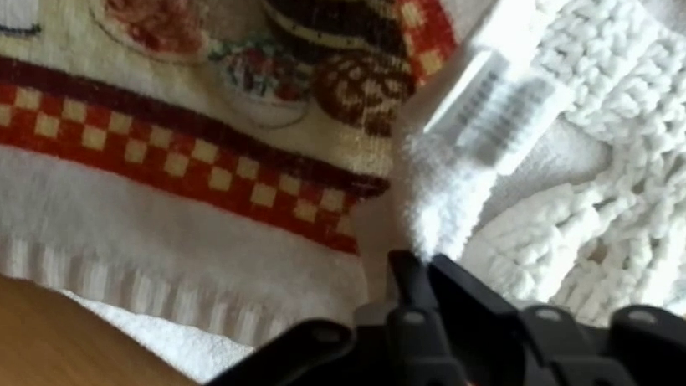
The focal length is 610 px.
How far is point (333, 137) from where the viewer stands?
20.8cm

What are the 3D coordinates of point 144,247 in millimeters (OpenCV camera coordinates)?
(-68, 19, 208)

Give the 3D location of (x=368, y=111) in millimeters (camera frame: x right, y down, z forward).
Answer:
(8, -27, 204)

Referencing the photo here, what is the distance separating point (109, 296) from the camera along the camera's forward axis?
0.207 meters

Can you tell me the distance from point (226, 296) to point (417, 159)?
90mm

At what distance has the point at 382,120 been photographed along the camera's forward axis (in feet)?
0.667

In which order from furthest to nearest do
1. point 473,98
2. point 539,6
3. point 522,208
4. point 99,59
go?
1. point 522,208
2. point 539,6
3. point 99,59
4. point 473,98

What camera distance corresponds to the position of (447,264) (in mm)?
158

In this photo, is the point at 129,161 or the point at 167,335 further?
the point at 167,335

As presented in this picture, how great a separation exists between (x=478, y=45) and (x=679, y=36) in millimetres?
108

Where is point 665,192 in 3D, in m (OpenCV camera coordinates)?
(0.121, 0.000, 0.236)

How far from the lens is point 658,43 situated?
224 mm

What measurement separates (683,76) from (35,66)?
0.221 metres

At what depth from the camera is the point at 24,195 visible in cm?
20.0

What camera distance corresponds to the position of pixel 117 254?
206 millimetres

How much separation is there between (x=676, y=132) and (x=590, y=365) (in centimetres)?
16.2

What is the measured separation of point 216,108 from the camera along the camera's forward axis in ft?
0.668

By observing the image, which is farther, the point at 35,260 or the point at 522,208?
the point at 522,208

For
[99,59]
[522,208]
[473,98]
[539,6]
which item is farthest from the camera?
[522,208]

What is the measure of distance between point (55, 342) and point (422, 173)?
158 mm

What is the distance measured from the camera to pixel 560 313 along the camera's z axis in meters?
0.128

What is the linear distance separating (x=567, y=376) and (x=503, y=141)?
75 millimetres

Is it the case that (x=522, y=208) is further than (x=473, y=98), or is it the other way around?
(x=522, y=208)
